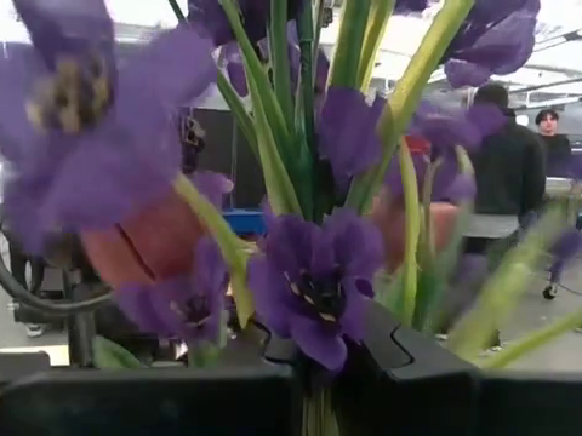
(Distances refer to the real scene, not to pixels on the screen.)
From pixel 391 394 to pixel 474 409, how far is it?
0.02 metres

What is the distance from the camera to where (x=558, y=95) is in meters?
4.27

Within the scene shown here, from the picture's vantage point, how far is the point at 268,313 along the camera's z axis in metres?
0.08

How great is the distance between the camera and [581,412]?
0.04m

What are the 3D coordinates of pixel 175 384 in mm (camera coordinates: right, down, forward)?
(-10, 15, 34)

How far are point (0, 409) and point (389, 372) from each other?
4.8 centimetres

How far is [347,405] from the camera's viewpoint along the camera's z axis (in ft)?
0.25

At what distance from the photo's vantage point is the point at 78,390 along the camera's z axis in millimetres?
33

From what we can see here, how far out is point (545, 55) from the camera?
13.686 ft

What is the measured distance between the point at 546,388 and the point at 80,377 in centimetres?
4.1

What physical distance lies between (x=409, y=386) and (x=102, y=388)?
3.8 cm

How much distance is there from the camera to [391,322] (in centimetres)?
7.5

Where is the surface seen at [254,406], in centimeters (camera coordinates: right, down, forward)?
(-0.3, 1.7, 3.5)

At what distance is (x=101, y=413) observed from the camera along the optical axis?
0.03 meters

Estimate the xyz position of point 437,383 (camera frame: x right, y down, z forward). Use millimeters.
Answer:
(17, 19, 45)

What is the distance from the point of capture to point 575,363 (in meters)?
2.38
